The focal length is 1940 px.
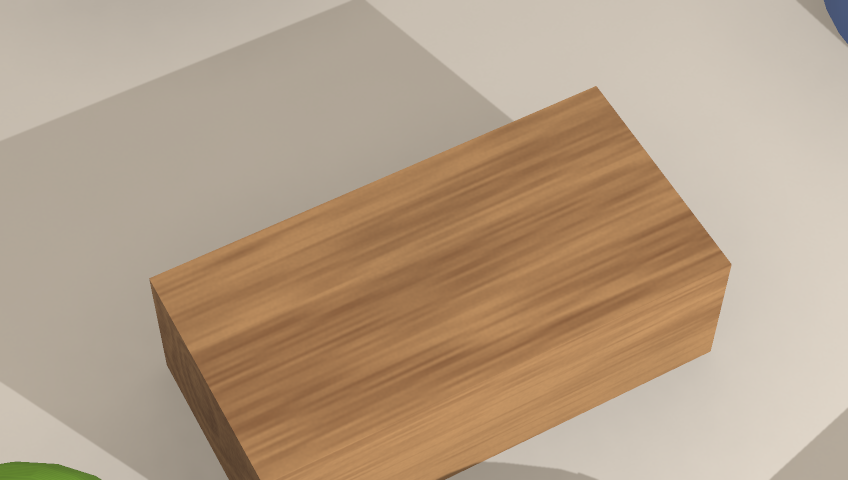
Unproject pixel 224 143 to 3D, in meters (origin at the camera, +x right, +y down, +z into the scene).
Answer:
(-0.046, -0.022, 0.445)

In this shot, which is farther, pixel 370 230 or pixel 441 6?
pixel 441 6

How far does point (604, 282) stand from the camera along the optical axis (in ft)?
1.258

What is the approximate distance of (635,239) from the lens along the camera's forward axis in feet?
1.277

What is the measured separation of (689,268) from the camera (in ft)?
1.265

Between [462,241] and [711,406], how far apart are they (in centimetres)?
6.5

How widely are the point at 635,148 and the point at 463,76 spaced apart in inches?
2.63

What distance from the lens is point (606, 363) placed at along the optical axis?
1.286 ft

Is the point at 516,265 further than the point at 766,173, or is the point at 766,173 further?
the point at 766,173

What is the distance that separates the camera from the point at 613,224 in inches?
15.41

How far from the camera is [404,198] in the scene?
0.395 m

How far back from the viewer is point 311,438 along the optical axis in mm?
363

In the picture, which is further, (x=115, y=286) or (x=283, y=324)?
(x=115, y=286)

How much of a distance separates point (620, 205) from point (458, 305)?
41mm

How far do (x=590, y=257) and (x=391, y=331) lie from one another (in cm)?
4.3

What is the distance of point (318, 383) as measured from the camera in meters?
0.370

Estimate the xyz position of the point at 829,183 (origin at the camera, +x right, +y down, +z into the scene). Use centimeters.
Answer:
(9.2, -1.3, 43.9)
